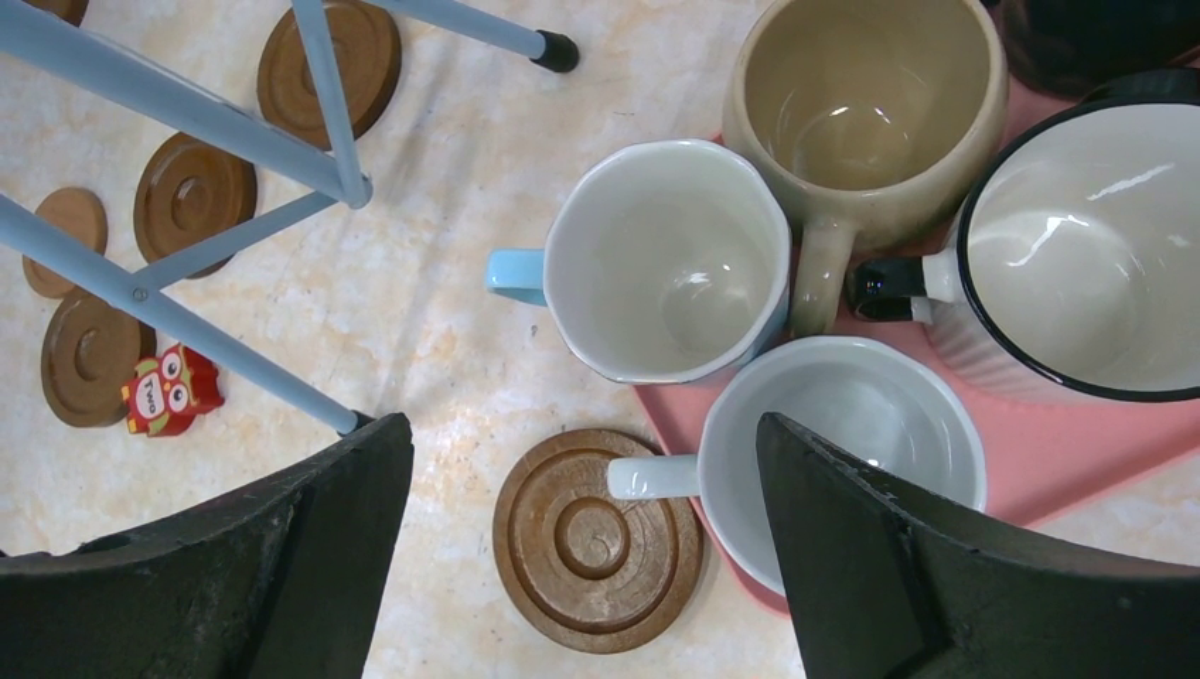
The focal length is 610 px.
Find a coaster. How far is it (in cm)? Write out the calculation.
Location: (597, 555)
Opposite edges: (529, 452), (658, 633)
Size in the image = √((658 - 529)² + (633 - 452)²) = 222 px
Physical size ≈ 10.9 cm
Depth = focal length × physical size / size in the image = 610 × 10.9 / 222 = 30.0 cm
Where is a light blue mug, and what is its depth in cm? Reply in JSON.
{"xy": [655, 275], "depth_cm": 28.5}
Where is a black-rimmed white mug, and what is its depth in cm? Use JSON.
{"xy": [1056, 293], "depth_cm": 25.9}
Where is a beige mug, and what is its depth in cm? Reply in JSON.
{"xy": [868, 88], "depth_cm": 26.7}
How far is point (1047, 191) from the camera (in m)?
0.25
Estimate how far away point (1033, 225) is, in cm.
26.4
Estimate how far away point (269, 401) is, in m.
0.40
